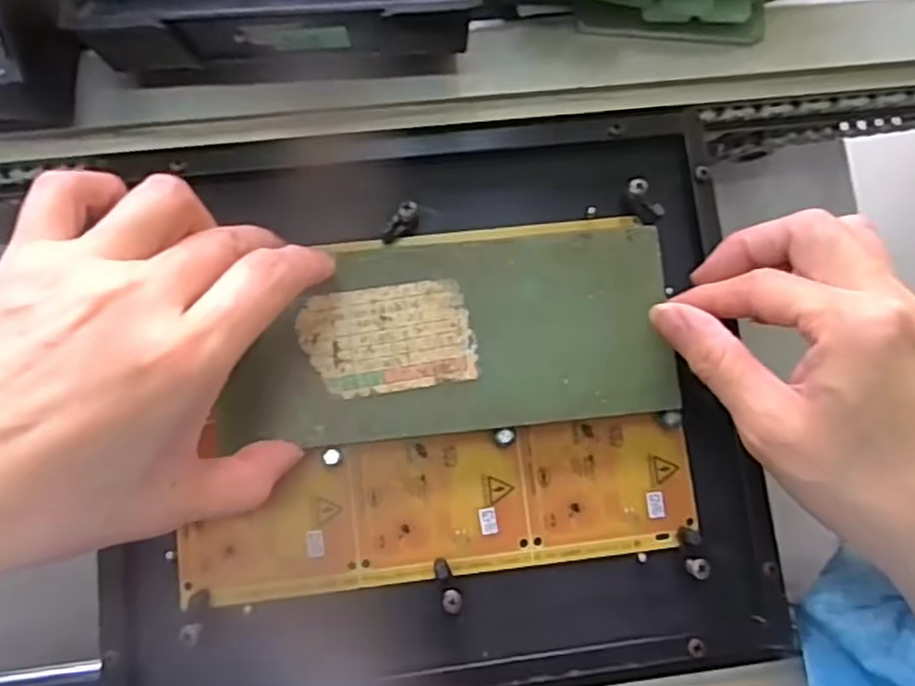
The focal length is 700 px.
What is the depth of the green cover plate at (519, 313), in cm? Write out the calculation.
Edges: (204, 430), (678, 380)
Actual span: about 19.6 cm
Apparent span = sqrt((678 - 204)^2 + (430 - 380)^2) = 477 px
Depth = focal length * actual span / apparent span = 700 * 19.6 / 477 = 28.8 cm
